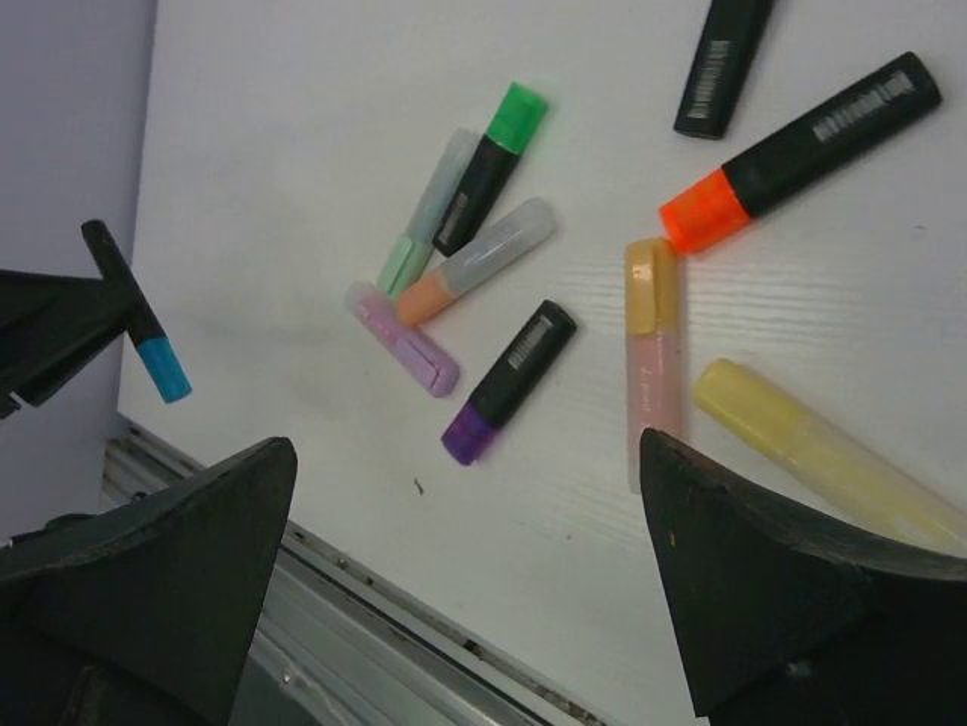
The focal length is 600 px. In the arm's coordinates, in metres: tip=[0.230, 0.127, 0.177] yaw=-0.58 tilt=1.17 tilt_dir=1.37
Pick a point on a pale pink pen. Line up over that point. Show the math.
Pale pink pen: pixel (650, 409)
Going straight down, the gripper lands at: (707, 446)
Offset right in the picture ≈ -0.020 m
Offset up in the picture ≈ 0.017 m
Picture right, in the arm's axes = (cos(yaw), sin(yaw)) = (cos(-0.58), sin(-0.58)) = (0.836, -0.548)
Picture up, in the arm's axes = (-sin(yaw), cos(yaw)) = (0.548, 0.836)
Move = offset right × picture right + offset up × picture up = -0.020 × (0.836, -0.548) + 0.017 × (0.548, 0.836) = (-0.007, 0.025) m
Goal = tip + move = (0.230, 0.127) + (-0.007, 0.025) = (0.223, 0.152) m
Length of the move = √((-0.007)² + 0.025²) = 0.026 m
Lined up to begin with (within 0.02 m)? 0.026 ≥ 0.02, so no
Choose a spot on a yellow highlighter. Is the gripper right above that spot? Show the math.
Yellow highlighter: pixel (816, 454)
Going straight down, the gripper lands at: (707, 446)
Offset right in the picture ≈ 0.048 m
Offset up in the picture ≈ -0.003 m
Picture right, in the arm's axes = (cos(yaw), sin(yaw)) = (cos(-0.58), sin(-0.58)) = (0.836, -0.548)
Picture up, in the arm's axes = (-sin(yaw), cos(yaw)) = (0.548, 0.836)
Move = offset right × picture right + offset up × picture up = 0.048 × (0.836, -0.548) + (-0.003) × (0.548, 0.836) = (0.038, -0.029) m
Goal = tip + move = (0.230, 0.127) + (0.038, -0.029) = (0.268, 0.098) m
Length of the move = √(0.038² + (-0.029)²) = 0.048 m
Lined up (within 0.02 m)? 0.048 ≥ 0.02, so no
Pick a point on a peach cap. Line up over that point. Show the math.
Peach cap: pixel (651, 285)
Going straight down, the gripper lands at: (707, 446)
Offset right in the picture ≈ -0.012 m
Offset up in the picture ≈ 0.072 m
Picture right, in the arm's axes = (cos(yaw), sin(yaw)) = (cos(-0.58), sin(-0.58)) = (0.836, -0.548)
Picture up, in the arm's axes = (-sin(yaw), cos(yaw)) = (0.548, 0.836)
Move = offset right × picture right + offset up × picture up = -0.012 × (0.836, -0.548) + 0.072 × (0.548, 0.836) = (0.029, 0.067) m
Goal = tip + move = (0.230, 0.127) + (0.029, 0.067) = (0.259, 0.194) m
Length of the move = √(0.029² + 0.067²) = 0.073 m
Lined up to begin with (within 0.02 m)? 0.073 ≥ 0.02, so no
